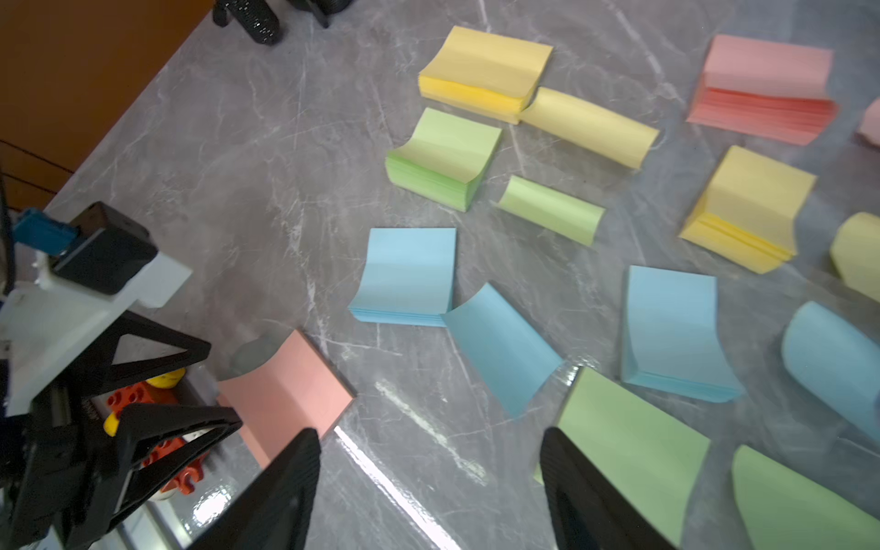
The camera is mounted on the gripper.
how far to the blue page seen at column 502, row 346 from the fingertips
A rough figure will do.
approximately 139 mm

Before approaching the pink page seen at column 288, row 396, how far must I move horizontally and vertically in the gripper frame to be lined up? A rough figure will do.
118 mm to the left, 113 mm down

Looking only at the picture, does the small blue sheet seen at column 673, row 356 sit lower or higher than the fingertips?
higher

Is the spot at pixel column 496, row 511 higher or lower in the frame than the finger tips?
lower

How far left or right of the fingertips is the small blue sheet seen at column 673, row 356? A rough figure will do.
149 mm to the right

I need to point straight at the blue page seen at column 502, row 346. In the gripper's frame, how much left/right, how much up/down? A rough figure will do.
51 mm to the right, 60 mm down

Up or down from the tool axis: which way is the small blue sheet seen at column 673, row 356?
down

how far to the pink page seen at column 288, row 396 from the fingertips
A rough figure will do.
approximately 202 mm

